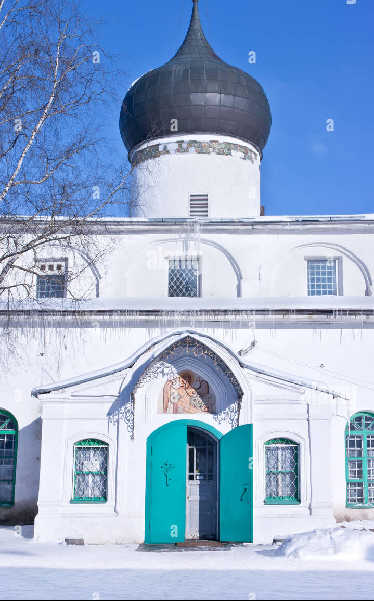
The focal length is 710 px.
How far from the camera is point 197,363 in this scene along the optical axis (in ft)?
41.4

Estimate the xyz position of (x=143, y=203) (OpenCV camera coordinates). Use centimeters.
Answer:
(-108, -238, 1737)

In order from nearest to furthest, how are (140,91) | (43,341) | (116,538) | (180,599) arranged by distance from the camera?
(180,599), (116,538), (43,341), (140,91)

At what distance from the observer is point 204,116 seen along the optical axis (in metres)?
17.0

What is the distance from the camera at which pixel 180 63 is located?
17.6m

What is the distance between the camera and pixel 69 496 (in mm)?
11956

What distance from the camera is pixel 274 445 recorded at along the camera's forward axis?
1215 centimetres

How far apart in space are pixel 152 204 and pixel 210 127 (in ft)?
7.68

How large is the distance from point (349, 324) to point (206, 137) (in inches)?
248

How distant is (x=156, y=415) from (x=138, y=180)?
24.1 ft

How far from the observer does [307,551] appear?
9392 mm

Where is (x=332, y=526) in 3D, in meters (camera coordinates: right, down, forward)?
(2.40, 3.71, 11.78)

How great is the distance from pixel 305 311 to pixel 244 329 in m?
1.20

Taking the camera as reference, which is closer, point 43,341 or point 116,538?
point 116,538

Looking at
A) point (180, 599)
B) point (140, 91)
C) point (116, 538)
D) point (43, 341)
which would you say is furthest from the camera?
point (140, 91)

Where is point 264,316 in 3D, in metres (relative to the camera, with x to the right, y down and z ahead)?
(1.48, 0.30, 13.60)

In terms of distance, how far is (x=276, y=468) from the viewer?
12100 millimetres

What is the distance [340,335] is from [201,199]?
5323 mm

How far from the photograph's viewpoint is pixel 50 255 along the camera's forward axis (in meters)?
15.3

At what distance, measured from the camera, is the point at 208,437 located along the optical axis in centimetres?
1262

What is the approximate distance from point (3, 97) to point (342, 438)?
855 cm

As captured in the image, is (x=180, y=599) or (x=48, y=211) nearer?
(x=180, y=599)
